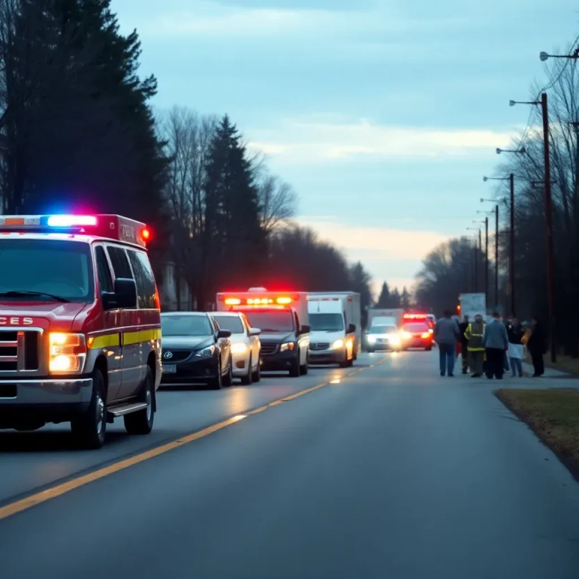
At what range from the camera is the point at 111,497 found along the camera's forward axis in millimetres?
10125

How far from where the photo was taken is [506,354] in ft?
144

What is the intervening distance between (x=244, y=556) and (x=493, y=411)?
13.6m

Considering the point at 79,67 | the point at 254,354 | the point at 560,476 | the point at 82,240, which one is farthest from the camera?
the point at 79,67

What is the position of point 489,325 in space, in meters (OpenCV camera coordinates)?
(5.36, 0.96, 35.75)

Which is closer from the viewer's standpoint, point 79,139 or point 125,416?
point 125,416

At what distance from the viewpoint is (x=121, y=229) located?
15383 mm

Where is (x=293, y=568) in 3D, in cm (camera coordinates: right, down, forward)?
(2, 153, 735)

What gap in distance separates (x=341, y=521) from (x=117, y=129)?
52.7 metres

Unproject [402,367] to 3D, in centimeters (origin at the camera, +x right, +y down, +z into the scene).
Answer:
(373, 258, 4400)

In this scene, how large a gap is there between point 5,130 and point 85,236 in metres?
37.1

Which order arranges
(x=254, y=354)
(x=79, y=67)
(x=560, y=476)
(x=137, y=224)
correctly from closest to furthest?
(x=560, y=476)
(x=137, y=224)
(x=254, y=354)
(x=79, y=67)

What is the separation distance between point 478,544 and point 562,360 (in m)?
45.0

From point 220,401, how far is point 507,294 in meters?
46.8

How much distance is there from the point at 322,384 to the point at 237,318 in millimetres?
3440

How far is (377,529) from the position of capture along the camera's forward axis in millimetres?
8711

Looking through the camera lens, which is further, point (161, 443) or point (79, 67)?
point (79, 67)

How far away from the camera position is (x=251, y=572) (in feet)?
23.7

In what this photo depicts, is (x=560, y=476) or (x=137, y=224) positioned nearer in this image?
(x=560, y=476)

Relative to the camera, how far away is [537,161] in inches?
2473

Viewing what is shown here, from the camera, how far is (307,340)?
126 feet

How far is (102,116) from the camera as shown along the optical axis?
183 feet

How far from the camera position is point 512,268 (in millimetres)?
61625
